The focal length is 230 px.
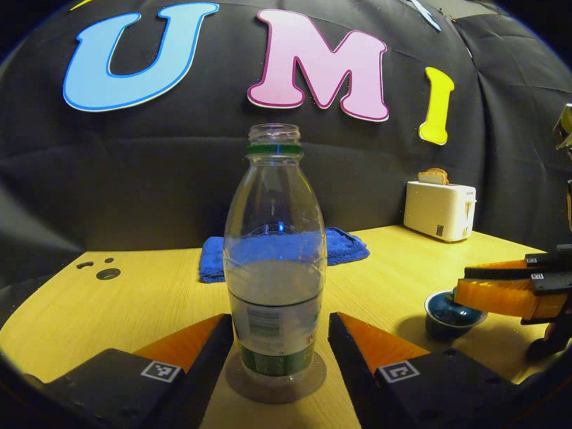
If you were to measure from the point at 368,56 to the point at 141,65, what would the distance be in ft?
1.653

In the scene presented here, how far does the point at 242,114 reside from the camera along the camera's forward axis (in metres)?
0.374

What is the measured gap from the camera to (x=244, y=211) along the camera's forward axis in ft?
0.355

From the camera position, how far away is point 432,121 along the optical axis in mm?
553

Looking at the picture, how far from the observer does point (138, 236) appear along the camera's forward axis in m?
0.405

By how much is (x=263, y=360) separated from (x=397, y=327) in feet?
0.612

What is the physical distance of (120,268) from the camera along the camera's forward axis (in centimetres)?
34.4

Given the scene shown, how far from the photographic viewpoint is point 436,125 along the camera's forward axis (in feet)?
1.847

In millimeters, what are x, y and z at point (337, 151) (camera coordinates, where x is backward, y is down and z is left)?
(-478, -157, -115)

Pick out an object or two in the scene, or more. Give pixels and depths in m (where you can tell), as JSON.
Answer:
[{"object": "wooden table", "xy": [163, 308], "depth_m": 0.253}, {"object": "white toaster", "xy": [439, 210], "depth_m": 0.513}, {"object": "round coaster", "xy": [311, 385]}, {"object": "folded blue towel", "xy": [346, 244], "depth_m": 0.459}, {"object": "small dark-blue teacup", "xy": [444, 318], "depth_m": 0.165}]

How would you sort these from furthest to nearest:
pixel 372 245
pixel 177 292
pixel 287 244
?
pixel 372 245, pixel 177 292, pixel 287 244

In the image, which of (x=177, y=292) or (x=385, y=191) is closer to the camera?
(x=177, y=292)

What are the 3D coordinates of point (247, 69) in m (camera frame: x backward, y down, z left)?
(-0.339, -0.306, 0.069)

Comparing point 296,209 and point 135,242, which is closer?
point 296,209

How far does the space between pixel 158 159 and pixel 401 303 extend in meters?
0.478

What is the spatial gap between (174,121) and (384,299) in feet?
1.547

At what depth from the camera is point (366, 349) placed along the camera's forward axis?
0.094 m

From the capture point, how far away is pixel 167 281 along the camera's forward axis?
0.324 meters
